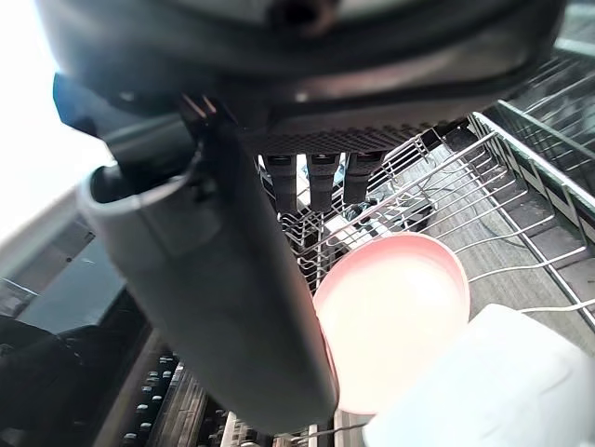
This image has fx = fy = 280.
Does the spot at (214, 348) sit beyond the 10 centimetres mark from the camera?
no
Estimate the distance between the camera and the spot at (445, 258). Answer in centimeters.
Somewhere near 28.3 centimetres.
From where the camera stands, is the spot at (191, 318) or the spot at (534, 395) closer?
The spot at (191, 318) sits closer.
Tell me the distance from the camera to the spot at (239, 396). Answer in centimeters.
Close to 7.1 centimetres.
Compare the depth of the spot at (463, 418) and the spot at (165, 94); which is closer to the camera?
Going with the spot at (165, 94).
